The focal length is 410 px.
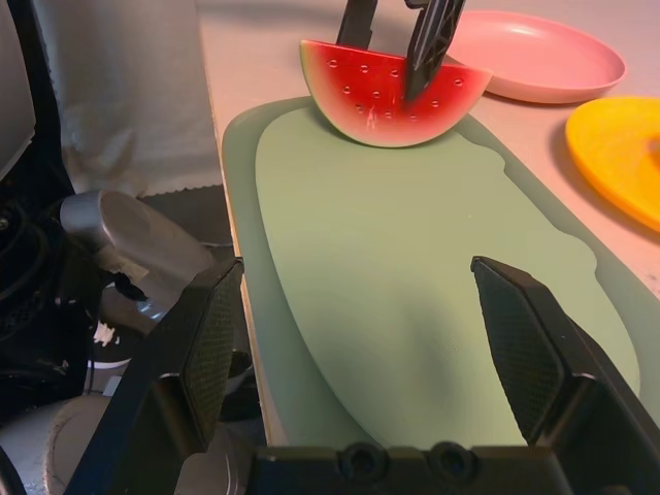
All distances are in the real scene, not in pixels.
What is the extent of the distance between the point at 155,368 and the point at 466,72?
0.29 metres

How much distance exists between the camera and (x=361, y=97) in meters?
0.31

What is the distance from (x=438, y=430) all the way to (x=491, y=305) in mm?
84

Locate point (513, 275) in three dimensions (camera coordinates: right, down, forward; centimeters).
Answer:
(5.1, 0.8, 10.9)

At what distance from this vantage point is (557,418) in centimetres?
8.2

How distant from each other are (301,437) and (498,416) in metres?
0.09

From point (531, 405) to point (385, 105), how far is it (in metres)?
0.26

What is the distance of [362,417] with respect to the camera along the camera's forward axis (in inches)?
6.96

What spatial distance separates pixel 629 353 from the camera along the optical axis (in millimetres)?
203

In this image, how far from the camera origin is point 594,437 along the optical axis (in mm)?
76

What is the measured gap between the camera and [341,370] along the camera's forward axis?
7.45 inches

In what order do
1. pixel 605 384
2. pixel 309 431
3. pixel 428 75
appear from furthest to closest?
1. pixel 428 75
2. pixel 309 431
3. pixel 605 384

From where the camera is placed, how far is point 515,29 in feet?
1.57

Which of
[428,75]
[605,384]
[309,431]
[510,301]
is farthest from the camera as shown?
[428,75]

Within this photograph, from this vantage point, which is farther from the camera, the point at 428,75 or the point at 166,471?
the point at 428,75

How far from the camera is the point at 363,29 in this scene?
1.074 feet

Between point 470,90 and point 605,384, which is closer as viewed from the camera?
point 605,384

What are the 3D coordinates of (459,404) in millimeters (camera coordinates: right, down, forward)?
(61, 71, 181)

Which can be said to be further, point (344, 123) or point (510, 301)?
point (344, 123)

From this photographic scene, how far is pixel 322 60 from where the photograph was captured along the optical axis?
0.980ft

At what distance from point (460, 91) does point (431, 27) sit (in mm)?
50

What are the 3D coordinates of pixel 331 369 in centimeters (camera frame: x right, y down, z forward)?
(0.3, 5.7, 19.0)

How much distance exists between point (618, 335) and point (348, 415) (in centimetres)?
14.9
